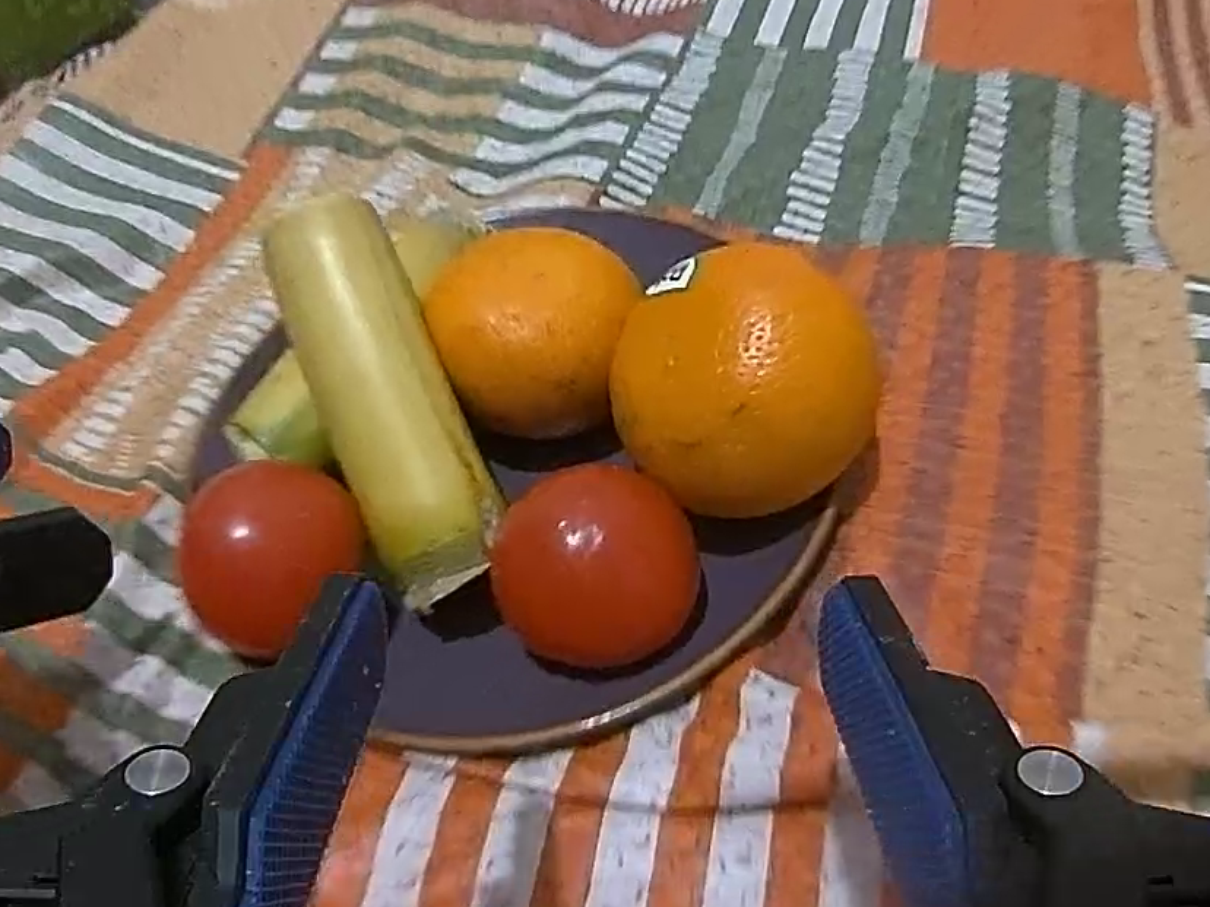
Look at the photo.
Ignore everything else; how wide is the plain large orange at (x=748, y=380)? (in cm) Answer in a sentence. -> Side to side, the width of the plain large orange at (x=748, y=380) is about 6.2 cm.
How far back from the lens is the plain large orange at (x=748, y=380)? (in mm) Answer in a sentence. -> Seen from the camera, the plain large orange at (x=748, y=380) lies at a depth of 197 mm.
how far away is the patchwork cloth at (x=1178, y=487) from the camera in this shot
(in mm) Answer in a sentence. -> The distance from the camera to the patchwork cloth at (x=1178, y=487) is 212 mm.
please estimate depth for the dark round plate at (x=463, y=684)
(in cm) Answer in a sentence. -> The camera is separated from the dark round plate at (x=463, y=684) by 20.8 cm.
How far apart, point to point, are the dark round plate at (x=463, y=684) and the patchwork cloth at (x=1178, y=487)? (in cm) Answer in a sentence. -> The Euclidean distance from the dark round plate at (x=463, y=684) to the patchwork cloth at (x=1178, y=487) measures 19.8 cm.
